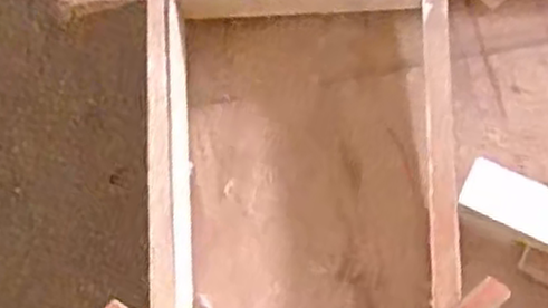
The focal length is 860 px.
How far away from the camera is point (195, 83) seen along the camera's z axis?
0.674 meters

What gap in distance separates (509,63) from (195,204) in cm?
26.4

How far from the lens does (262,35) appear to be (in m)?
0.699

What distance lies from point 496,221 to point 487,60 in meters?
0.145

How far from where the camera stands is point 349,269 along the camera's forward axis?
24.10 inches

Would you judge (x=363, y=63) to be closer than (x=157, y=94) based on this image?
No

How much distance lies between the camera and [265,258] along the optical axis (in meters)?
0.621

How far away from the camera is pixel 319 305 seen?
0.601 meters

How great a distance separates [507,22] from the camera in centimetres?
67.2

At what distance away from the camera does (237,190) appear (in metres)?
0.642

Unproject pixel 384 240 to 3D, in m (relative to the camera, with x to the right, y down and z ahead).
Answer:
(0.079, 0.062, 0.620)

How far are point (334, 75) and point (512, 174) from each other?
0.159m

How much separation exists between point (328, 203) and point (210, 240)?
0.296ft

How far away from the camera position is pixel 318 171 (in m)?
0.640

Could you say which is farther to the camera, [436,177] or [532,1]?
[532,1]

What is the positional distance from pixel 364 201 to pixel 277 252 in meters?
0.074

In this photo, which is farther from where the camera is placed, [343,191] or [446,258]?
[343,191]

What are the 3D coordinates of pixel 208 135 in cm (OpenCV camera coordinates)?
(-5.0, -1.4, 65.8)

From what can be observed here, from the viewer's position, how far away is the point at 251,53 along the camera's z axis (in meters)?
0.689

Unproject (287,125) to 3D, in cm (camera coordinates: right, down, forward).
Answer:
(1.0, -2.2, 65.7)

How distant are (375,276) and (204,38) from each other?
237 millimetres
